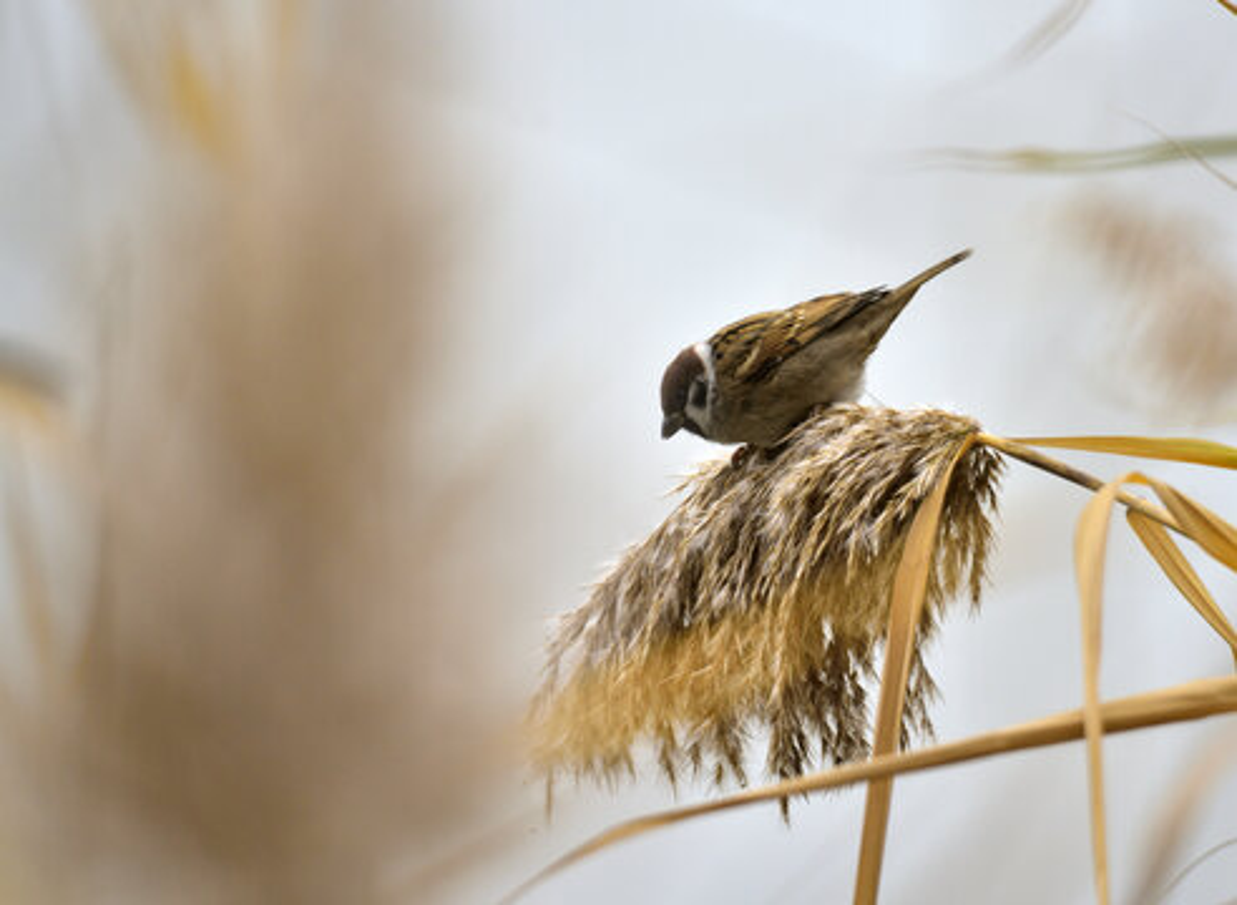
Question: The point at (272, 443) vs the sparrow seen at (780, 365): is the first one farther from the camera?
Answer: no

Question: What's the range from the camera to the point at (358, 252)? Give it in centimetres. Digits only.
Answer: 32.4

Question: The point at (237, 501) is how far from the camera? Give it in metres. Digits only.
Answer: 0.330

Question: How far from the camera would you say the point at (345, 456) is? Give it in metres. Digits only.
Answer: 0.330

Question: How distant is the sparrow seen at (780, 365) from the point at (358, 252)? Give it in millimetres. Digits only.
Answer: 376

